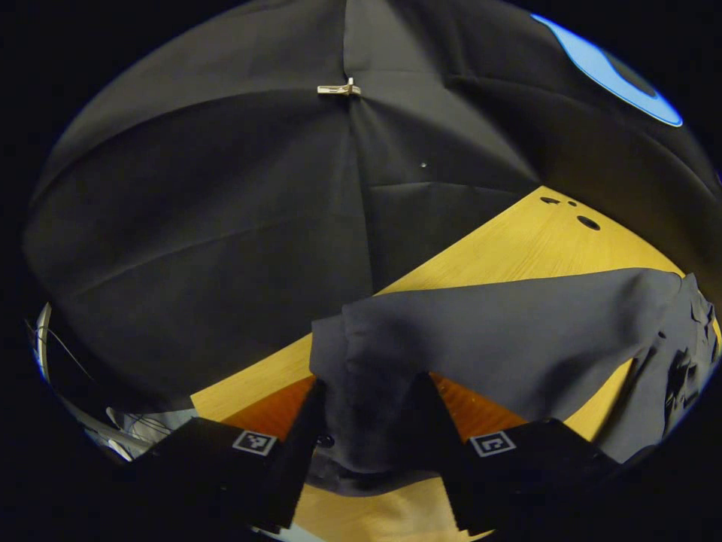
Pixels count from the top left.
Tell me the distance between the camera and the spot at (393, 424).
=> 4.5 inches
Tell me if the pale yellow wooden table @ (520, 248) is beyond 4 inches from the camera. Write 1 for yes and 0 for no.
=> 1
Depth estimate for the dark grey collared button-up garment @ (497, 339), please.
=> 5.9 inches
